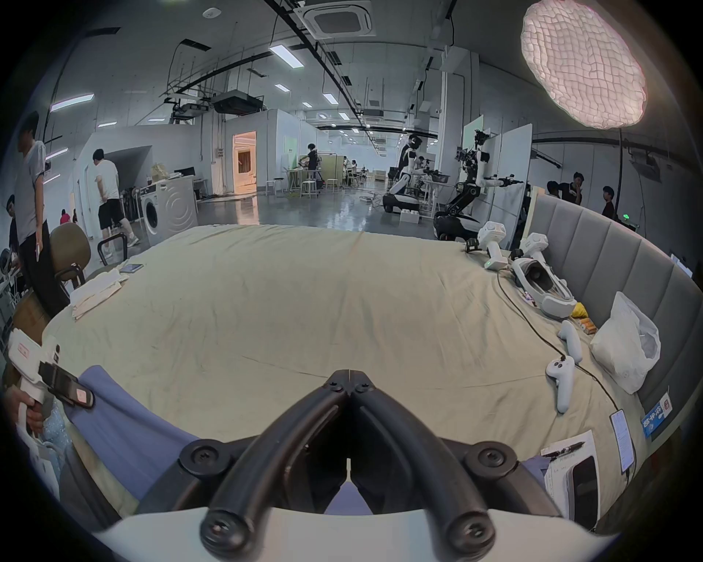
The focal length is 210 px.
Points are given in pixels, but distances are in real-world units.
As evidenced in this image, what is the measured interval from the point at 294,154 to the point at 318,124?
1418mm

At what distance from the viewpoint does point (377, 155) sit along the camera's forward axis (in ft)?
18.543

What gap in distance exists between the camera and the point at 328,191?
5838mm

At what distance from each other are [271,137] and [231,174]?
1.880 m

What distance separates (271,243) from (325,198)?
4.632 m

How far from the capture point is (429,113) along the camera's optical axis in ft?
16.029

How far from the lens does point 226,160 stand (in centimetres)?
555.3

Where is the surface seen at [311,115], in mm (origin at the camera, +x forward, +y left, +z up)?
(5544, 1382, 5692)

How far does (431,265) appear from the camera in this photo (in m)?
0.674

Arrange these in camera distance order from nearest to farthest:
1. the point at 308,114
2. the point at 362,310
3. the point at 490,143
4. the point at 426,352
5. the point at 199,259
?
the point at 426,352 < the point at 362,310 < the point at 199,259 < the point at 490,143 < the point at 308,114

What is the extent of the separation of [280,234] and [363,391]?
88.1cm

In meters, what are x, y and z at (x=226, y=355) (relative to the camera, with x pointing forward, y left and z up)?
(0.303, 0.217, -0.127)

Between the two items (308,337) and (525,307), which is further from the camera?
(525,307)

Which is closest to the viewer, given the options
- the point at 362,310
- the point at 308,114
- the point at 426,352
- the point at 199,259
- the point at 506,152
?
the point at 426,352

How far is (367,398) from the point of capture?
0.074m

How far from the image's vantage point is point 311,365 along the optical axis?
0.310m

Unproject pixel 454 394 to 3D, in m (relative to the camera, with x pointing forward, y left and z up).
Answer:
(0.267, -0.160, -0.176)

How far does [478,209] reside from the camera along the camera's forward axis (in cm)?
318.4

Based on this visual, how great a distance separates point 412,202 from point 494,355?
362.9 centimetres

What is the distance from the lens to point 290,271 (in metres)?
0.575

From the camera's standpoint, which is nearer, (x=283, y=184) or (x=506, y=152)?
(x=506, y=152)

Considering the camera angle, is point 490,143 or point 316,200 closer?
point 490,143

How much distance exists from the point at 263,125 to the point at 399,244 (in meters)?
7.119
